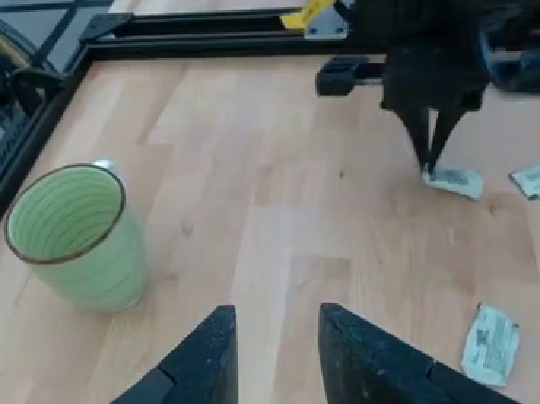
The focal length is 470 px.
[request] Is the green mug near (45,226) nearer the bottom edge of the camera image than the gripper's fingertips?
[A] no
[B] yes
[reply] [A]
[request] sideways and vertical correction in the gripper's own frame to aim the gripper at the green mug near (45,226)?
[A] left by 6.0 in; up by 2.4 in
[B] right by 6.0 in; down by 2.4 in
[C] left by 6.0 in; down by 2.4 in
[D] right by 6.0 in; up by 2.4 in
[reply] [C]
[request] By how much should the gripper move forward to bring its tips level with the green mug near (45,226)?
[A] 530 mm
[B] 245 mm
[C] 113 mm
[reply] [B]
